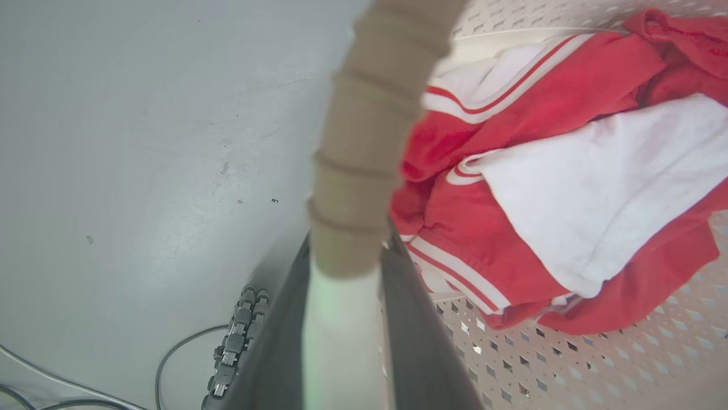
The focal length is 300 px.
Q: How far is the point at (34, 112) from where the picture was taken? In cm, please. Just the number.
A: 39.0
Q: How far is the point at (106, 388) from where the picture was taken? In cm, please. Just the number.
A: 52.4
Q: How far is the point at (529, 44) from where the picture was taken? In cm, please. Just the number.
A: 18.2
